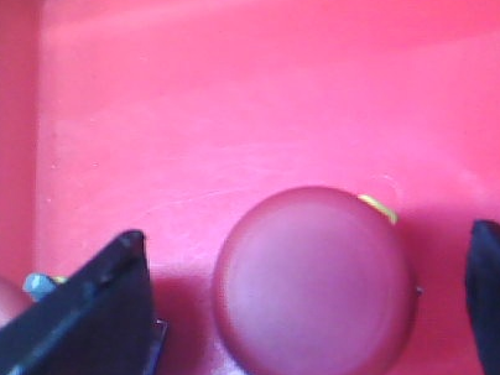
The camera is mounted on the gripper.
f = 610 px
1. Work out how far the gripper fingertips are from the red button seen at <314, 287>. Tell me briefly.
I'd put it at 6 millimetres.
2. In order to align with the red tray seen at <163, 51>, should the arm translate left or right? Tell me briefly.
Left, judging by the image.
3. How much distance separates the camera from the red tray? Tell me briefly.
Maybe 223 millimetres.
